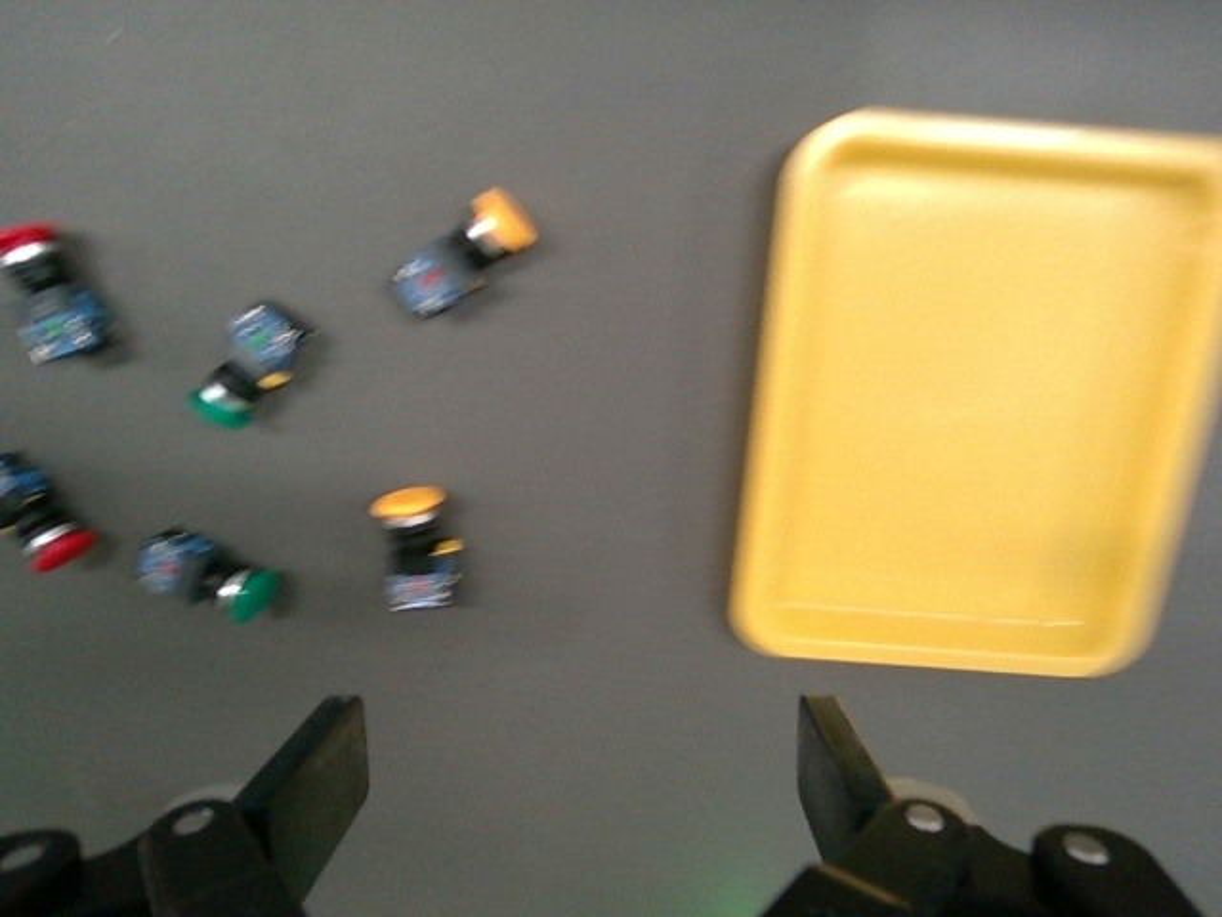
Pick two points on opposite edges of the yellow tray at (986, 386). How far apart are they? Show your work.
Physical size ≈ 33.4 cm
Edges: (958, 666), (1006, 122)
Apparent size = √((1006 − 958)² + (666 − 122)²) = 546 px
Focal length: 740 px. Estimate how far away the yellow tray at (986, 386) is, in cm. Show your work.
Distance = focal length × physical size / apparent size = 740 × 33.4 / 546 = 45.3 cm
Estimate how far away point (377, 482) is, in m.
0.495
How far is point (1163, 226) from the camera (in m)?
0.436
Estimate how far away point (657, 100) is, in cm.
43.1
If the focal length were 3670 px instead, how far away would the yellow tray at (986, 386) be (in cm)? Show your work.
Distance = focal length × physical size / apparent size = 3670 × 33.4 / 546 = 224.5 cm
